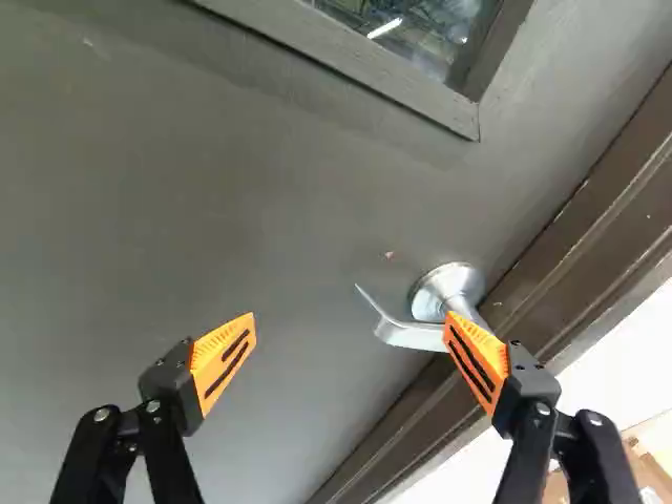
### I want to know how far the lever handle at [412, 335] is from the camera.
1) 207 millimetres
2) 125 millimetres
1)

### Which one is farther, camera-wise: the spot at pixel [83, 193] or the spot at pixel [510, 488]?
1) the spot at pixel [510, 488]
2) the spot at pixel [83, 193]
2)

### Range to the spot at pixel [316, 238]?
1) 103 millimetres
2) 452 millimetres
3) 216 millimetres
3)

